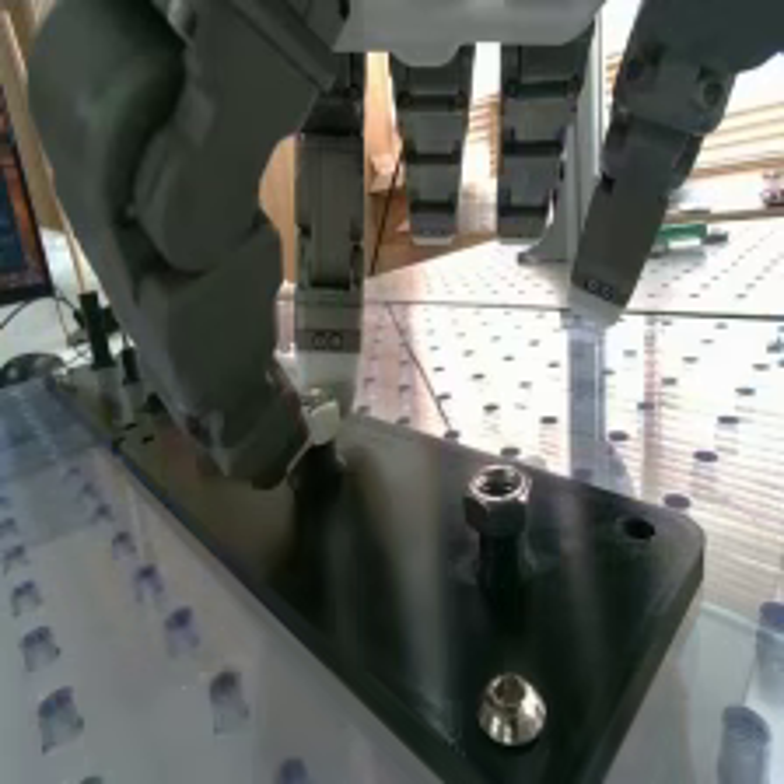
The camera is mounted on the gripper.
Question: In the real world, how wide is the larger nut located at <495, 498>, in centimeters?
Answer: It measures about 1.1 cm.

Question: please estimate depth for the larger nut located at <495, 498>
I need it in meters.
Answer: 0.090 m from the camera.

